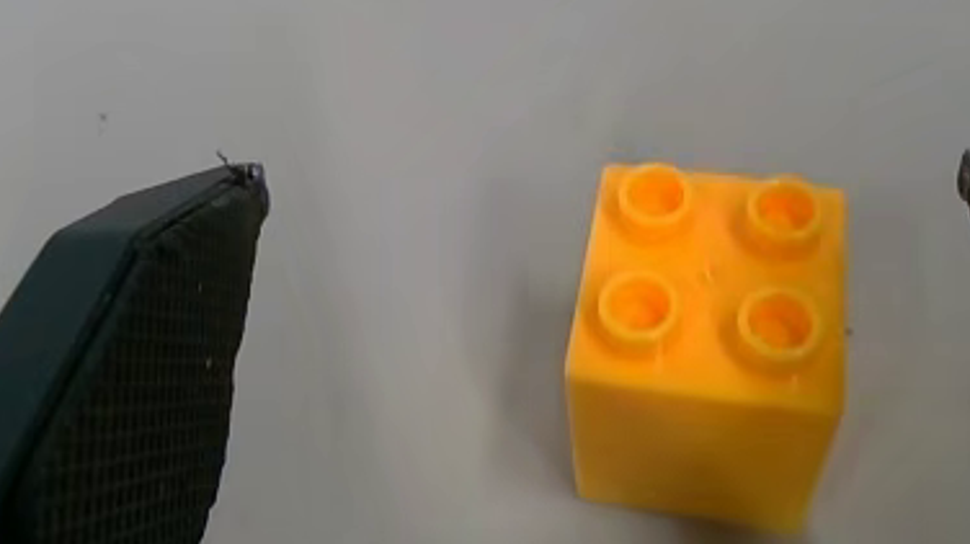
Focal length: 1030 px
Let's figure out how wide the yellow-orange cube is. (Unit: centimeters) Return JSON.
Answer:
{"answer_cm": 3.2}
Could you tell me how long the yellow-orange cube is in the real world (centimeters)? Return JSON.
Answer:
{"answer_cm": 4.6}
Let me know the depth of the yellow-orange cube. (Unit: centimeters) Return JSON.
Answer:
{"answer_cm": 12.0}
